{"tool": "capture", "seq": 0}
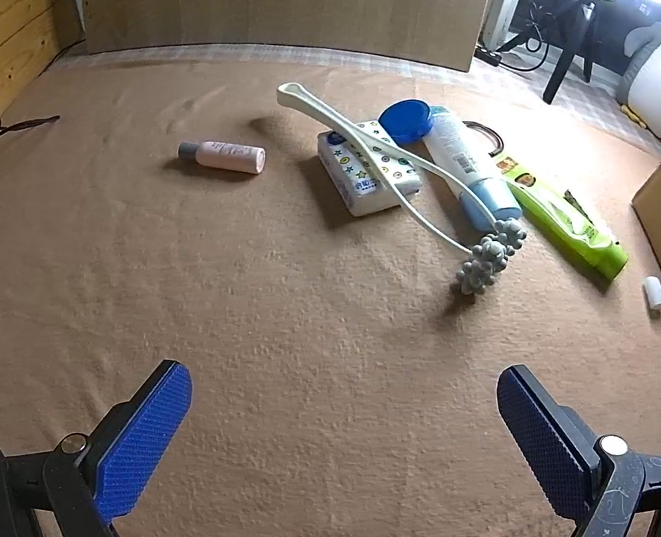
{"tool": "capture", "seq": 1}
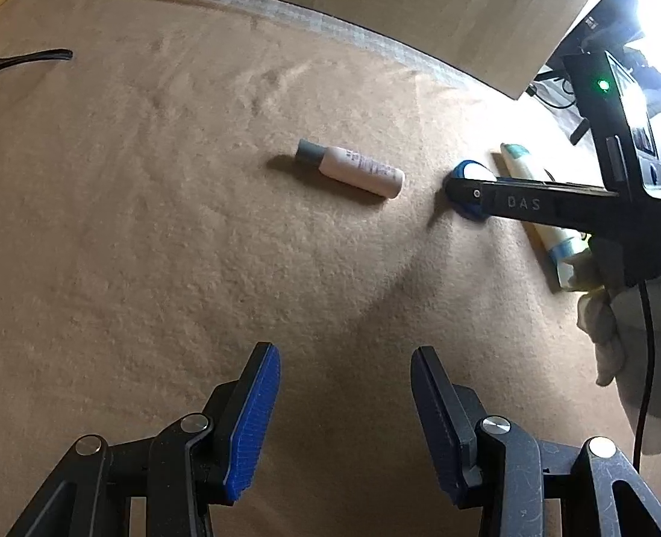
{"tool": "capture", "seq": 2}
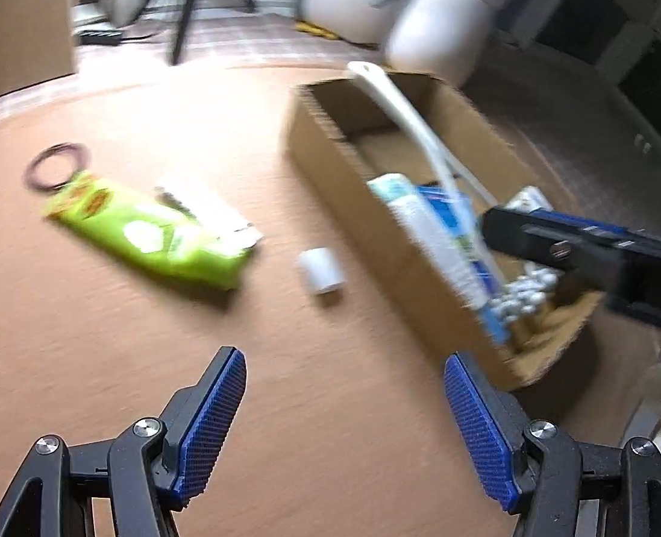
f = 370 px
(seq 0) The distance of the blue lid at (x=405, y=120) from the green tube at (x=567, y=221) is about 16 centimetres.
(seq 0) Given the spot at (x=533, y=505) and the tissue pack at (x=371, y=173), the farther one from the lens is the tissue pack at (x=371, y=173).
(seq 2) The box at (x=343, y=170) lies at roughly 24 centimetres from the camera.
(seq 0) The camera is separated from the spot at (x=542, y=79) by 43 centimetres.
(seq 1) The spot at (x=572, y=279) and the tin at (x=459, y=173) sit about 13 centimetres from each other.
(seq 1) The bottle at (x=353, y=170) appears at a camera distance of 23 centimetres.
